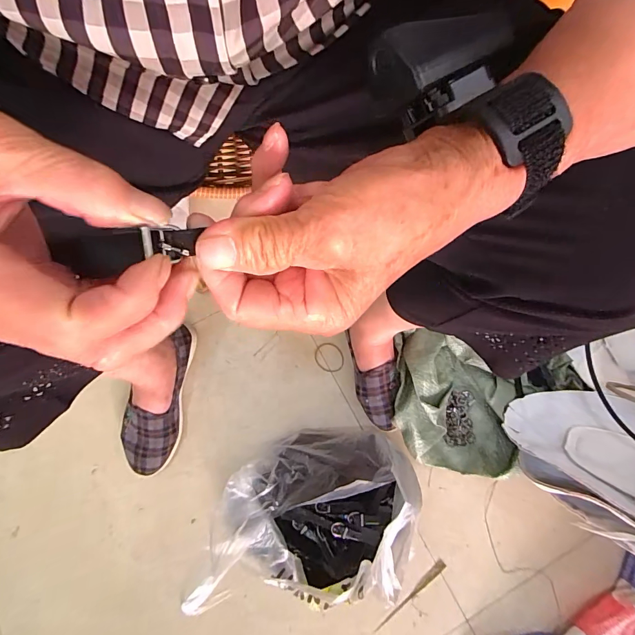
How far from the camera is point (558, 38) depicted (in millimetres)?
161

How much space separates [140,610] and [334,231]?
66.1cm

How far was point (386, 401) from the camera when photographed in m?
0.556

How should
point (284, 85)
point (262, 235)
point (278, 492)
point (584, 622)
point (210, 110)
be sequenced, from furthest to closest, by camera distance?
point (584, 622) → point (278, 492) → point (284, 85) → point (210, 110) → point (262, 235)

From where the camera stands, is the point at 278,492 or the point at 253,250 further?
the point at 278,492

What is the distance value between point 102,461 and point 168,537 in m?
0.158

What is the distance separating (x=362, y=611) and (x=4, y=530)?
0.554 m

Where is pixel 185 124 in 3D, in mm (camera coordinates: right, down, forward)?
(-97, -142, 264)

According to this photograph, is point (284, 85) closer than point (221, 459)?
Yes

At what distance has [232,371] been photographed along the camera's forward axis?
0.600m

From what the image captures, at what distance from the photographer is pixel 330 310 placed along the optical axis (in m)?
0.149

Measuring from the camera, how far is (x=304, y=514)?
0.504 m

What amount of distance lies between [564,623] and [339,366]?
0.496m

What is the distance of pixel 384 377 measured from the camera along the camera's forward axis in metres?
0.548

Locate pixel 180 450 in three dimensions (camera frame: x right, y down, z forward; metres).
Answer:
(-0.218, 0.211, 0.571)

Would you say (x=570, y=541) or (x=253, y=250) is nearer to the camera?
(x=253, y=250)

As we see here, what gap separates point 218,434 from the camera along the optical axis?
584mm

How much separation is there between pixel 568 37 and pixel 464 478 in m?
0.584

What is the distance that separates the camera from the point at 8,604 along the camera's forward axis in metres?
0.533

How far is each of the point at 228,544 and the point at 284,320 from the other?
360 millimetres

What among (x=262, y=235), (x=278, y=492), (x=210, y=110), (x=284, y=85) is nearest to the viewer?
(x=262, y=235)

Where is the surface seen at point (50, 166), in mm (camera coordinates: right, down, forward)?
(-88, -50, 119)

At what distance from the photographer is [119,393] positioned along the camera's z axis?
584 mm
